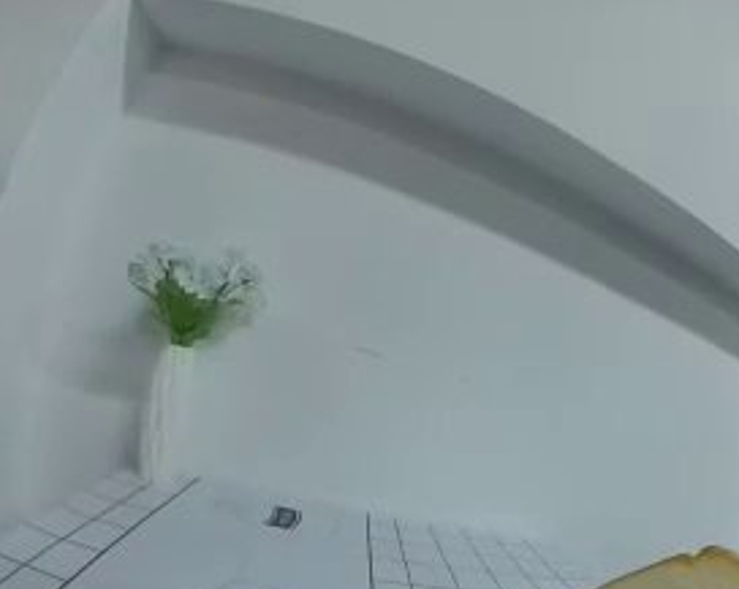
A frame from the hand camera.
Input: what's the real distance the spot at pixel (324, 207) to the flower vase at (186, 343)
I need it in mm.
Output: About 313 millimetres, straight-line.
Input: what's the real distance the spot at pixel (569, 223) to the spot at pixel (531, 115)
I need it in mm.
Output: About 243 millimetres, straight-line.
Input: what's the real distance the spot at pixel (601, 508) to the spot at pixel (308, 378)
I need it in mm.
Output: About 665 millimetres, straight-line.
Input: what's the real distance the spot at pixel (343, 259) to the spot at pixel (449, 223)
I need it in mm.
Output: About 198 millimetres, straight-line.
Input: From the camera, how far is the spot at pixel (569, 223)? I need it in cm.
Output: Depth: 80.0 centimetres.
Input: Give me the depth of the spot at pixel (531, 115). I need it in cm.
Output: Close to 67.2 centimetres.
